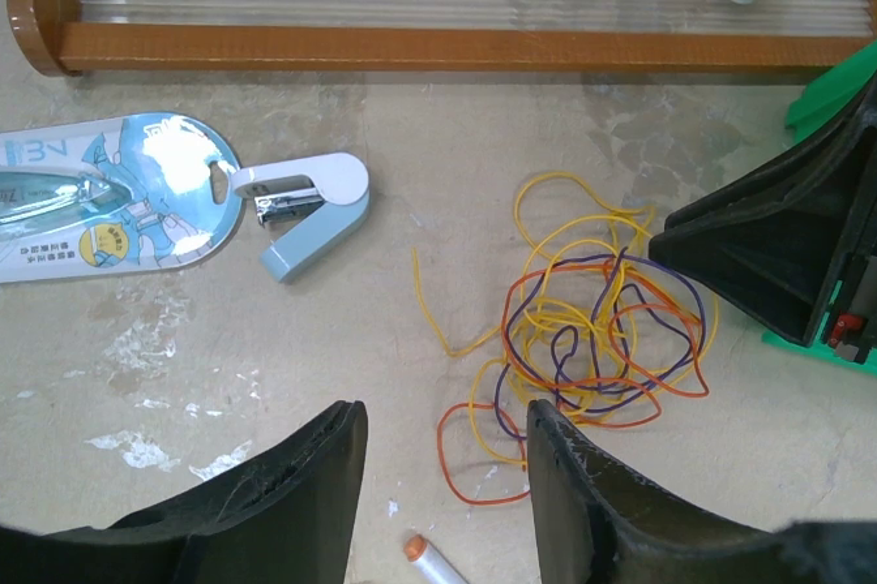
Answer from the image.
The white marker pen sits 280 millimeters from the camera.
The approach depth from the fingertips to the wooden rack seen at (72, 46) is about 186 millimeters.
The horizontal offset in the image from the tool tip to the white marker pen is 18 millimeters to the left.
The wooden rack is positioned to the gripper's left.
